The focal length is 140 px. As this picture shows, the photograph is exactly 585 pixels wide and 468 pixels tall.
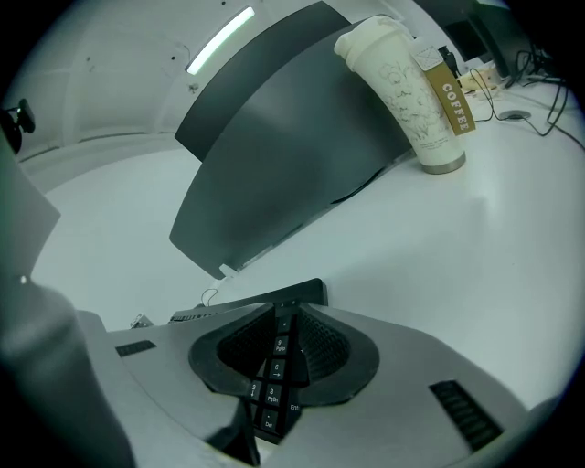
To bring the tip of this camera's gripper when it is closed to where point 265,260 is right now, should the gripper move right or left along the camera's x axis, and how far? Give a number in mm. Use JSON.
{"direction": "left", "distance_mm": 59}

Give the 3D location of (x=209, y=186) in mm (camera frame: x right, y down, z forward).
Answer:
(-179, -100, 268)

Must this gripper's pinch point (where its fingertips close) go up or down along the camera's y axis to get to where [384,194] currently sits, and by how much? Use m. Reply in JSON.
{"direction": "up", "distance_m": 0.112}

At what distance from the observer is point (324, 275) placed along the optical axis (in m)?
0.162

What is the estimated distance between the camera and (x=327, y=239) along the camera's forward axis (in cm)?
21.5

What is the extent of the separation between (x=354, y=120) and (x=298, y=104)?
0.093 metres

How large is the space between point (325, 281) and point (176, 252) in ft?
3.784

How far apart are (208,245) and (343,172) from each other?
1.274ft

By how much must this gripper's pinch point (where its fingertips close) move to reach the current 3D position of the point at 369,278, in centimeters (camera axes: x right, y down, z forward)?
(8.0, -1.0, 1.0)

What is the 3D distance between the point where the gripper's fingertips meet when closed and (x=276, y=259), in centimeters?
19.0

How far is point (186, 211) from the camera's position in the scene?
309 mm

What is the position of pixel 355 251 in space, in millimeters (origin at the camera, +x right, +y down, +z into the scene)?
(74, 23, 154)

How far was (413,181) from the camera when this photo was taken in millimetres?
150

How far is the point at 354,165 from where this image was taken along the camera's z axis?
219 millimetres

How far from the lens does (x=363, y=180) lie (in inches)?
9.12

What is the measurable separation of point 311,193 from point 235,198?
0.159m

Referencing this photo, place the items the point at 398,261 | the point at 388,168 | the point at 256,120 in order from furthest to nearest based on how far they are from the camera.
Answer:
the point at 388,168
the point at 256,120
the point at 398,261

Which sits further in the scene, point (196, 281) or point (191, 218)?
point (196, 281)

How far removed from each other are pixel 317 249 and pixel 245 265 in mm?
275

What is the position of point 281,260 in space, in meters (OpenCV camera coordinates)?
(-0.022, 0.056, 0.277)

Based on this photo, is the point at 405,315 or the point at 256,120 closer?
the point at 405,315

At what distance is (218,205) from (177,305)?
108.3 cm

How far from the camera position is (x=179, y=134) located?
11.94 inches

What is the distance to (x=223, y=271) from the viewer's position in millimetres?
406

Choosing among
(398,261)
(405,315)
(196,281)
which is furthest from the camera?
(196,281)

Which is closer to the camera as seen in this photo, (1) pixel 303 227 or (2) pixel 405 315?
(2) pixel 405 315

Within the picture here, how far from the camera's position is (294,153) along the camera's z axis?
0.219 metres
